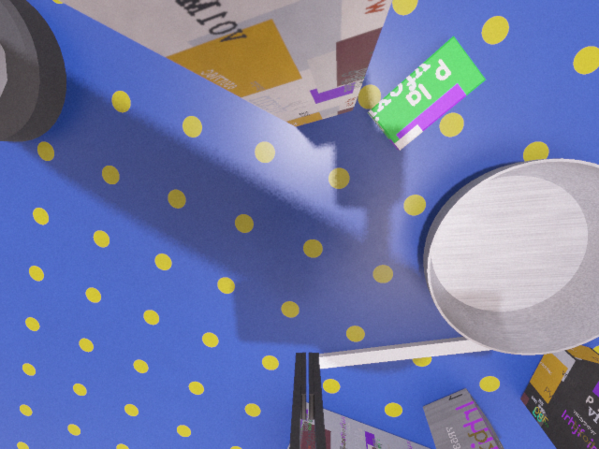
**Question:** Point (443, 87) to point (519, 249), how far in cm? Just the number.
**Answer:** 10.3

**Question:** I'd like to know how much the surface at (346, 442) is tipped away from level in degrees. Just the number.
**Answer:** 90

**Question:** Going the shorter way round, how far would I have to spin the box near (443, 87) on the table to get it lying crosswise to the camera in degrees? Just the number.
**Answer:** 41

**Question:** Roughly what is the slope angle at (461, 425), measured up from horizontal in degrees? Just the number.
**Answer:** 90

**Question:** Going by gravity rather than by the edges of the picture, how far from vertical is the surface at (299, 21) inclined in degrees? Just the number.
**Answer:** 0

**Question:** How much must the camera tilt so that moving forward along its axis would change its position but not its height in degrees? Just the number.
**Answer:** 74

